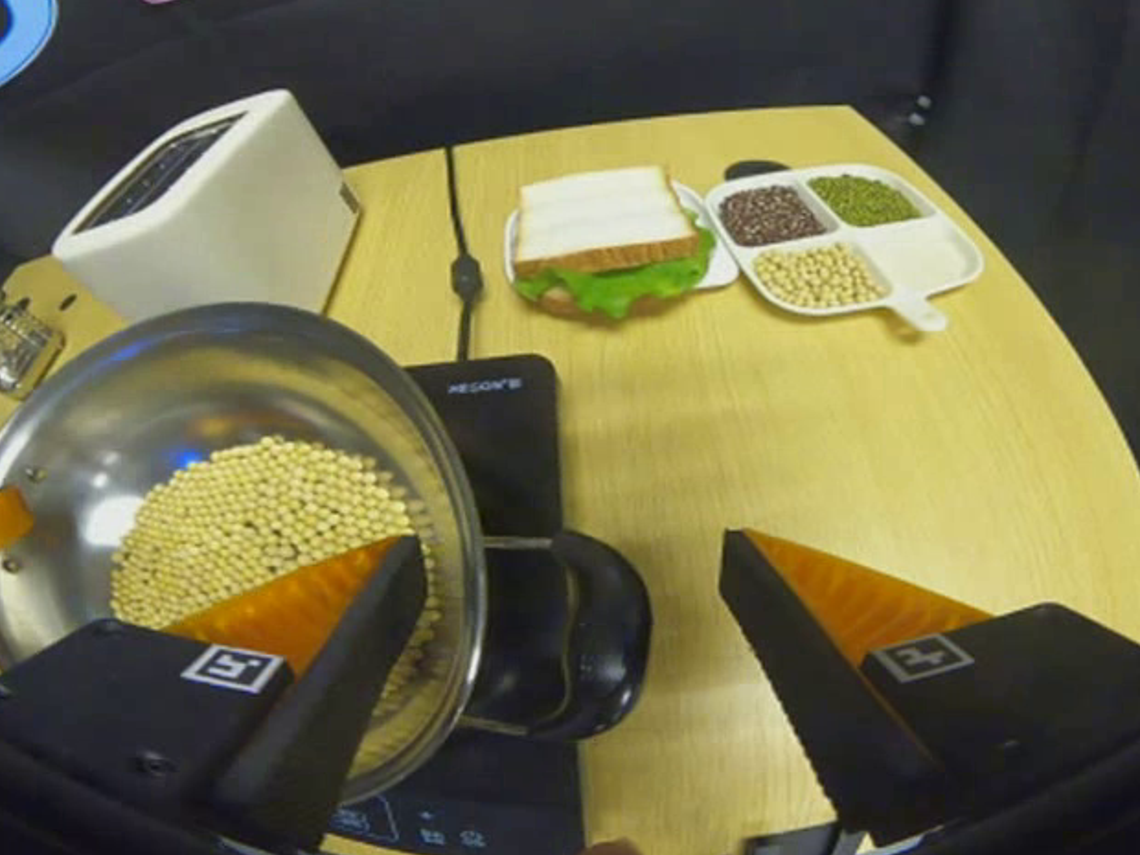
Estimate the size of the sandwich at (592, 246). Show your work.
True size ≈ 10.6 cm
Edge pixels: (513, 256), (709, 233)
Size in pixels = √((709 - 513)² + (256 - 233)²) = 197 px
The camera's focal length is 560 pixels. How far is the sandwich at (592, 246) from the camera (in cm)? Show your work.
Distance = focal length · true size / size in pixels = 560 · 10.6 / 197 = 30.1 cm
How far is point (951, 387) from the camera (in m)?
0.24
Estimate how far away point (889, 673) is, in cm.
6.1
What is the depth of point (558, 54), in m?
0.51
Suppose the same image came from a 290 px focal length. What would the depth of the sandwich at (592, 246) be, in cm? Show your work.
Distance = focal length · true size / size in pixels = 290 · 10.6 / 197 = 15.6 cm
